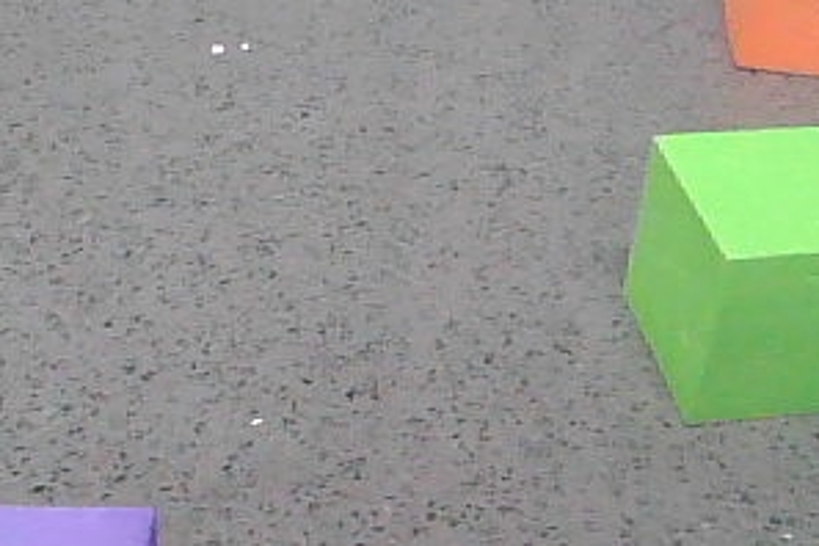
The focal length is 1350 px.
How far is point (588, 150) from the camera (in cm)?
50.6
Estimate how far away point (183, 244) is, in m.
0.445
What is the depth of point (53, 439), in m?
0.371
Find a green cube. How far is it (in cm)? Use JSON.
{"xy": [776, 255], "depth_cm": 36.0}
